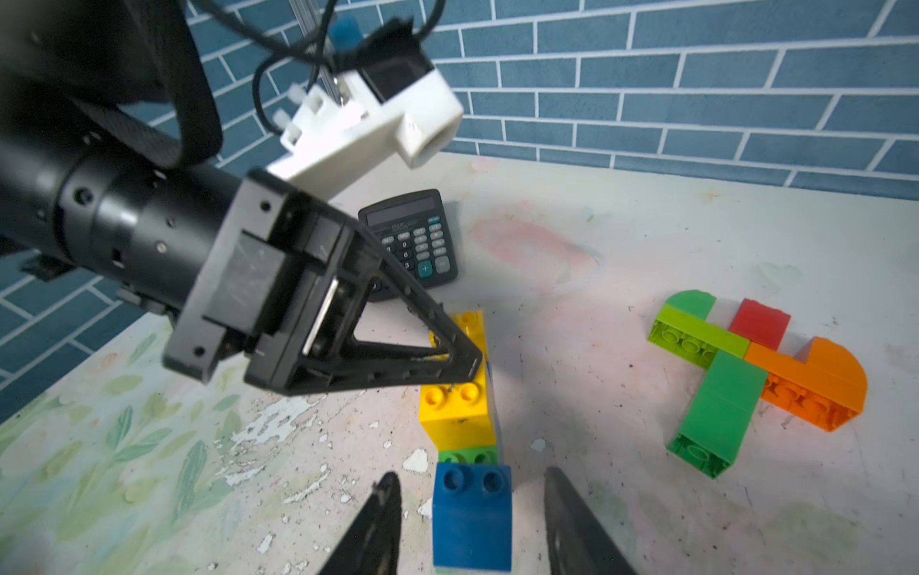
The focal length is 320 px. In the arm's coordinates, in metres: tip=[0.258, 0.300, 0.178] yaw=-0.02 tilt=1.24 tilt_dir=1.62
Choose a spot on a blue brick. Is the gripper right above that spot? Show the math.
Blue brick: at (471, 522)
Going straight down, the gripper lands at: (487, 520)
Gap right in the picture ≈ -0.007 m
Gap up in the picture ≈ 0.000 m
Picture right, in the arm's axes = (cos(yaw), sin(yaw)) = (cos(-0.02), sin(-0.02)) = (1.000, -0.020)
Picture up, in the arm's axes = (-sin(yaw), cos(yaw)) = (0.020, 1.000)
Move = gap right × picture right + gap up × picture up = -0.007 × (1.000, -0.020) + 0.000 × (0.020, 1.000) = (-0.007, 0.000) m
New position = tip + move = (0.258, 0.300) + (-0.007, 0.000) = (0.251, 0.300) m
Length of the move = √((-0.007)² + 0.000²) = 0.007 m
Lined up (within 0.02 m)? 0.007 < 0.02, so yes
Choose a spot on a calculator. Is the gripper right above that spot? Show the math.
Calculator: at (412, 238)
Going straight down, the gripper lands at: (487, 520)
Gap right in the picture ≈ -0.099 m
Gap up in the picture ≈ 0.321 m
Picture right, in the arm's axes = (cos(yaw), sin(yaw)) = (cos(-0.02), sin(-0.02)) = (1.000, -0.020)
Picture up, in the arm's axes = (-sin(yaw), cos(yaw)) = (0.020, 1.000)
Move = gap right × picture right + gap up × picture up = -0.099 × (1.000, -0.020) + 0.321 × (0.020, 1.000) = (-0.093, 0.323) m
New position = tip + move = (0.258, 0.300) + (-0.093, 0.323) = (0.165, 0.623) m
Length of the move = √((-0.093)² + 0.323²) = 0.336 m
Lined up (within 0.02 m)? 0.336 ≥ 0.02, so no
